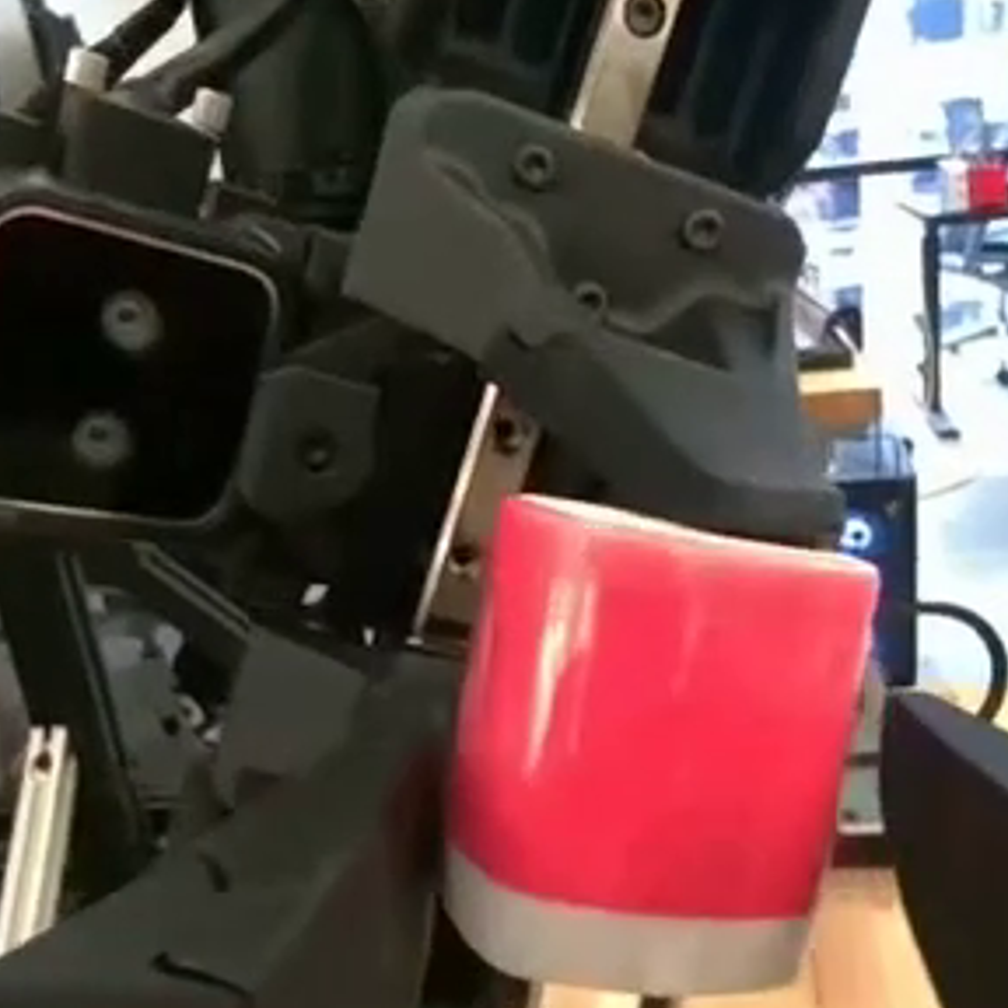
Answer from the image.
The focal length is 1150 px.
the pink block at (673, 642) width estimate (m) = 0.03
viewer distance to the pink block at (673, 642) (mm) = 82
